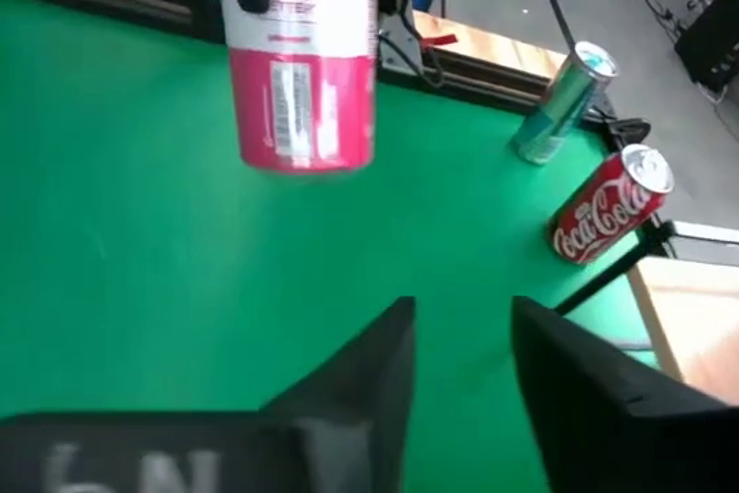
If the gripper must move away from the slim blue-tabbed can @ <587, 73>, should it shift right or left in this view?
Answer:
Left
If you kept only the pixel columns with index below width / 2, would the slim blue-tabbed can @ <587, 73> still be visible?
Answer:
No
